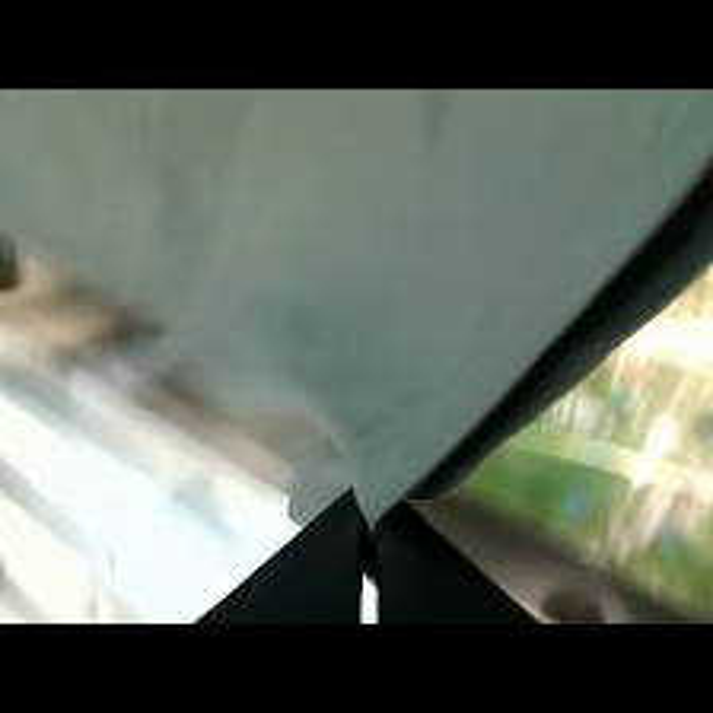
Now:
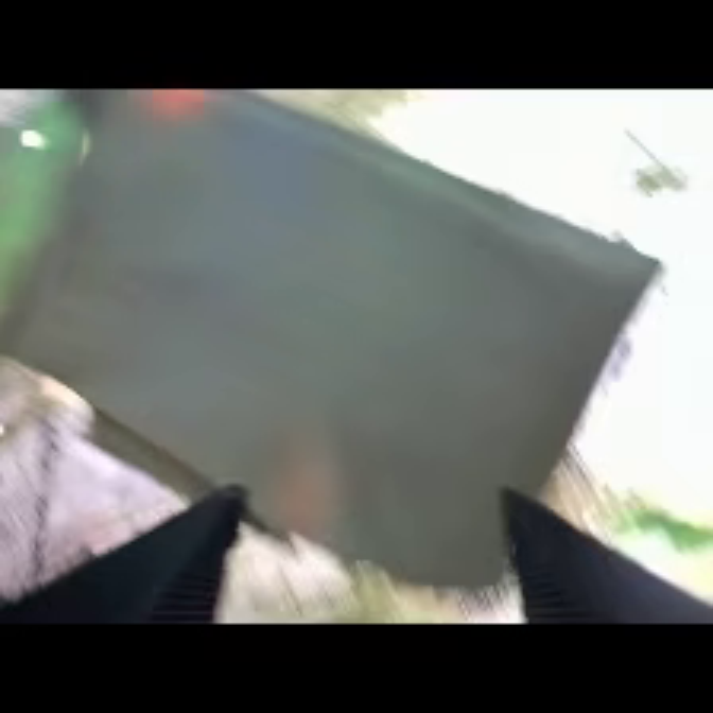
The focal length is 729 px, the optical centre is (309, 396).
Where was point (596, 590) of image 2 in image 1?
on the gripper
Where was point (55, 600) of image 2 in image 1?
on the gripper
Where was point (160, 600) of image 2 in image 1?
on the gripper
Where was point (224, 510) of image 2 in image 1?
on the gripper
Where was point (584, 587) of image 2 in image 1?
on the gripper
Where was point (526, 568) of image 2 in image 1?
on the gripper
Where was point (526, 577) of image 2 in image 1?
on the gripper
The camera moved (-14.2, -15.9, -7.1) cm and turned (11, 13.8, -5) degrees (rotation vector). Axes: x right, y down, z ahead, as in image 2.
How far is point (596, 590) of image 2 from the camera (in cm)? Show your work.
Same point in image 1: it moves with the camera, so can't triangulate
Estimated depth ≈ 11.5 cm
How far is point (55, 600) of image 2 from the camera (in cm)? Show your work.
Same point in image 1: it moves with the camera, so can't triangulate
Estimated depth ≈ 10.9 cm
